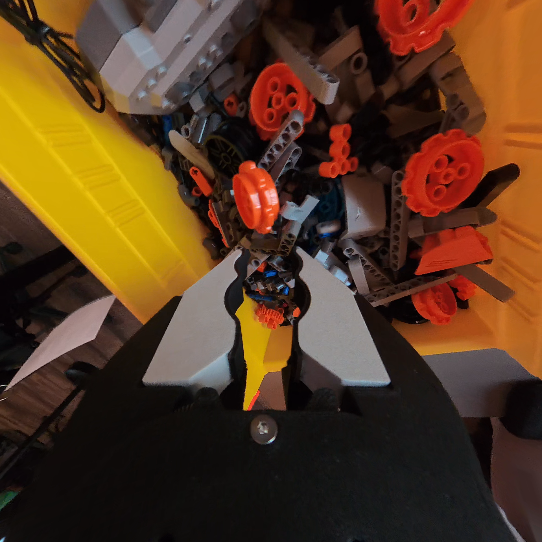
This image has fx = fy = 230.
Q: Roughly how far is the point at x=83, y=288 from the point at x=353, y=42 in the actual scene? Give it in mm. Return JSON.
A: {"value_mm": 1789}
Q: What's the range from the camera to the point at x=79, y=135? Give it in mm. Return JSON.
A: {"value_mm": 129}
Q: Give me the depth of the point at x=493, y=388. Give it in mm. Return JSON.
A: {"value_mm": 262}
Q: What's the depth of the point at x=259, y=342 in this frame? Give it in mm. Return JSON.
A: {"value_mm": 239}
